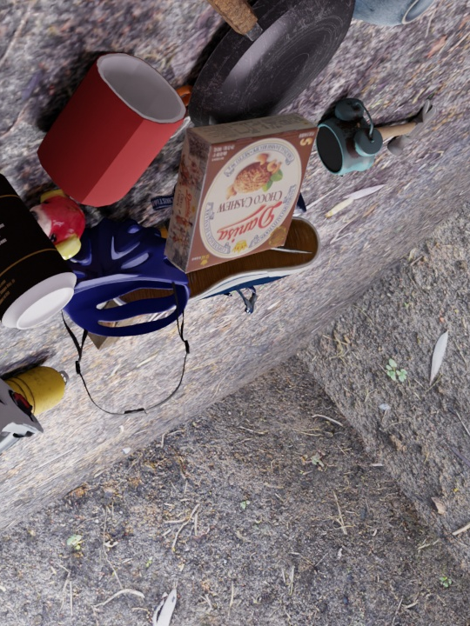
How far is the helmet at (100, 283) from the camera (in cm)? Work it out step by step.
Edge pixels: (122, 218), (125, 415)
Actual size parallel to the image plane ≈ 22.4 cm
Apparent size = √((125 - 122)² + (415 - 218)²) = 197 px
Focal length ≈ 800 px
Distance from the camera = focal length × actual size / apparent size = 800 × 22.4 / 197 = 91.0 cm
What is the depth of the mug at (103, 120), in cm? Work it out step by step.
Edge pixels: (158, 72), (62, 191)
Actual size parallel to the image plane ≈ 12.9 cm
Apparent size = √((158 - 62)² + (191 - 72)²) = 153 px
Distance from the camera = focal length × actual size / apparent size = 800 × 12.9 / 153 = 67.5 cm
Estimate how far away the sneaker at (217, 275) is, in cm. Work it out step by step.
Edge pixels: (124, 301), (305, 219)
Actual size parallel to the image plane ≈ 27.5 cm
Apparent size = √((305 - 124)² + (301 - 219)²) = 199 px
Distance from the camera = focal length × actual size / apparent size = 800 × 27.5 / 199 = 110.6 cm
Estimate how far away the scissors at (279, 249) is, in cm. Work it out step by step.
Edge pixels: (160, 228), (309, 252)
Actual size parallel to the image plane ≈ 18.9 cm
Apparent size = √((309 - 160)² + (252 - 228)²) = 151 px
Distance from the camera = focal length × actual size / apparent size = 800 × 18.9 / 151 = 100.1 cm
